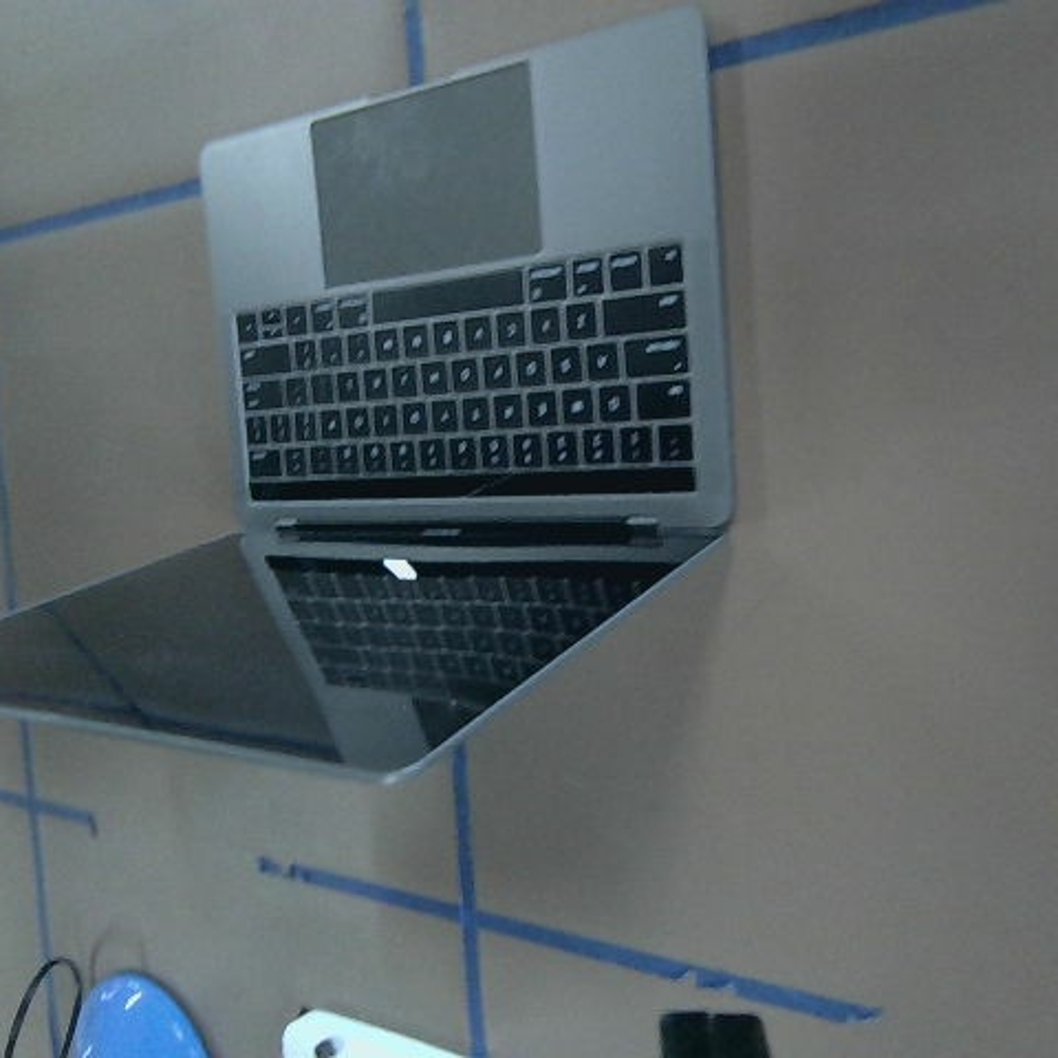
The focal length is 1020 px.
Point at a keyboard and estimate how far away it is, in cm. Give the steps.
Position in the image: (536, 380)
Edge pixels: (457, 282), (472, 493)
Apparent size = √((472 − 457)² + (493 − 282)²) = 212 px
Actual size ≈ 9.9 cm
Depth = focal length × actual size / apparent size = 1020 × 9.9 / 212 = 47.6 cm
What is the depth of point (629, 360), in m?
0.43
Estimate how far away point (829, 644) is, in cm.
41.2
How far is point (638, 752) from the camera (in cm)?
46.2
